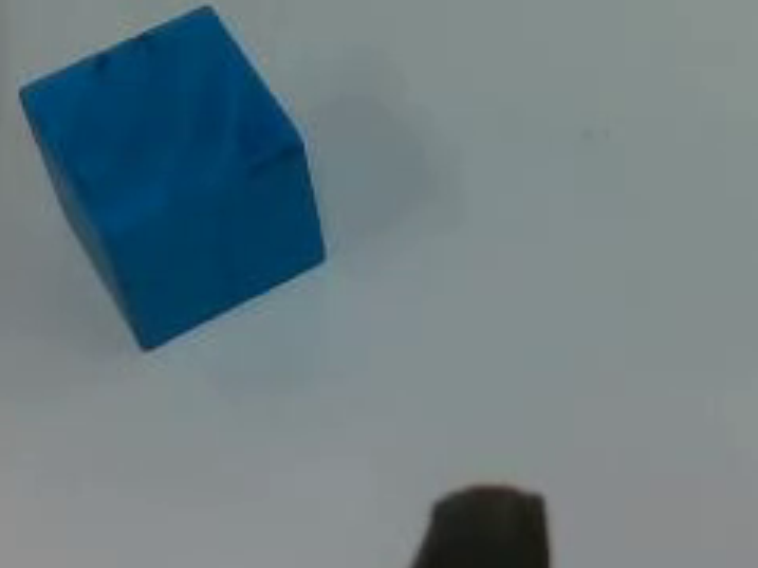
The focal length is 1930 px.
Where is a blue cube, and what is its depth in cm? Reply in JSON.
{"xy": [176, 153], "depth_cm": 42.7}
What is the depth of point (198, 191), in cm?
42.2
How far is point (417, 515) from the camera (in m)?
0.424
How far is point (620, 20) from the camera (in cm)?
51.3
